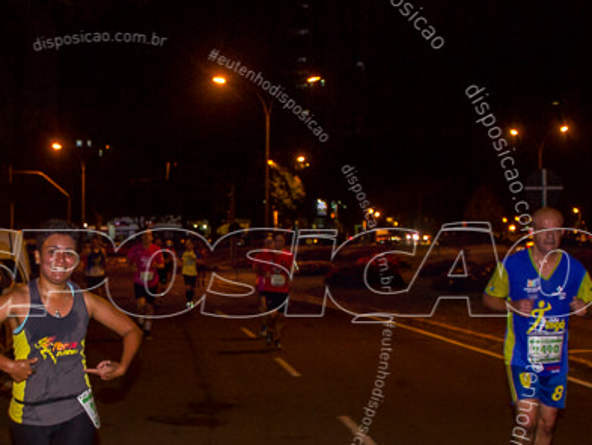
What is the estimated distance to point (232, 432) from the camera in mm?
11893

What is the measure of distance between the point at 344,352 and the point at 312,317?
902cm

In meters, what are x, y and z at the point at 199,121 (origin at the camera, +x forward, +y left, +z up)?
(56.62, 4.44, 4.64)

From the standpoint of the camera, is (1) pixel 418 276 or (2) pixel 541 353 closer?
(2) pixel 541 353

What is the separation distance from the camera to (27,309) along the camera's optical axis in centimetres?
585

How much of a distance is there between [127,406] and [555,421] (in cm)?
607

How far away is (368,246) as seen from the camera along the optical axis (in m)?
43.9

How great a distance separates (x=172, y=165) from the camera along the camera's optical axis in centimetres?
6176

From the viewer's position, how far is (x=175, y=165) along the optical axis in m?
61.3

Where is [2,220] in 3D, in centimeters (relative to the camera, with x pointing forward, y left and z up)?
(5674, 1384, 14)

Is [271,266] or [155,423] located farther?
[271,266]

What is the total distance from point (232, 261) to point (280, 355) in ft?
105

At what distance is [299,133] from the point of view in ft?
205

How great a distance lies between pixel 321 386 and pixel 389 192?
209 feet

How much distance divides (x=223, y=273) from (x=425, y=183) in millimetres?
29778

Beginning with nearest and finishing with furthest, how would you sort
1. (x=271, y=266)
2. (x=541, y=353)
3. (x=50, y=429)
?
(x=50, y=429)
(x=541, y=353)
(x=271, y=266)

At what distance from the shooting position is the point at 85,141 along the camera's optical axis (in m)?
65.4

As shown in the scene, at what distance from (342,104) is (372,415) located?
187 ft

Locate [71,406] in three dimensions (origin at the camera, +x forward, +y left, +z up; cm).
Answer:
(583, 109, -89)

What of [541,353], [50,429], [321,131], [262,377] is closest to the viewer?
[50,429]

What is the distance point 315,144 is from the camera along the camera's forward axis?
67179mm

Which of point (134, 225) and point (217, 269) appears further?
point (134, 225)

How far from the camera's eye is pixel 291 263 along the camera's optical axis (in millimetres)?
20986
